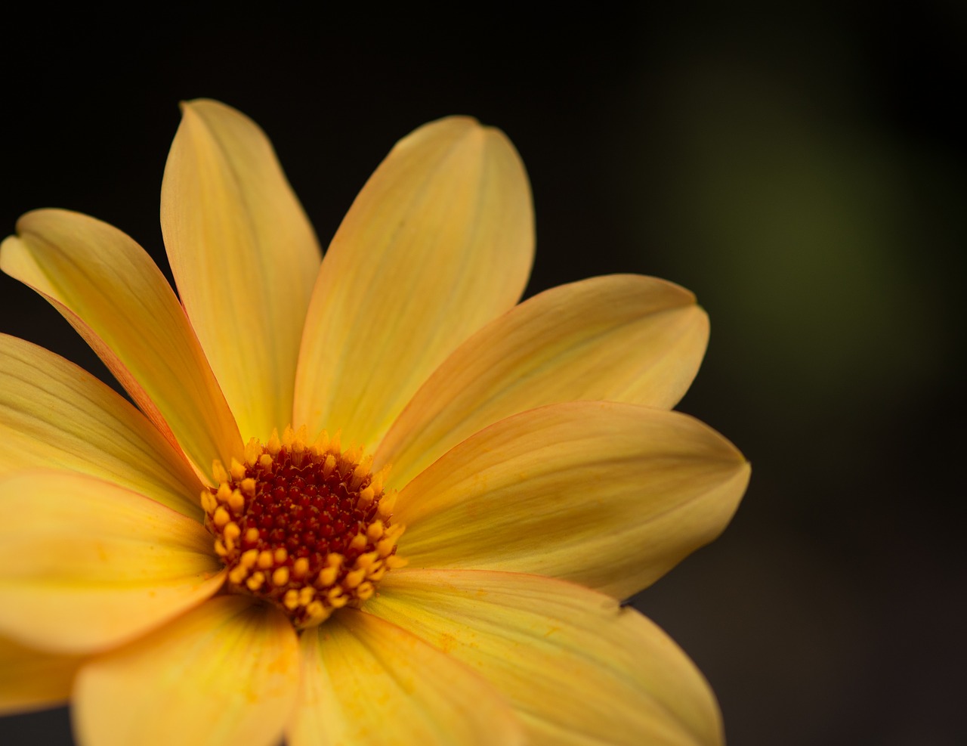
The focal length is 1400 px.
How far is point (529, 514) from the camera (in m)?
0.127
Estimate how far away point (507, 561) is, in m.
0.128
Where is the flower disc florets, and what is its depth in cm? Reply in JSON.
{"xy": [302, 525], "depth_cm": 12.9}
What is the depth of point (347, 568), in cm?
12.7
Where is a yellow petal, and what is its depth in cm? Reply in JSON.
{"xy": [574, 494], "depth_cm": 12.5}
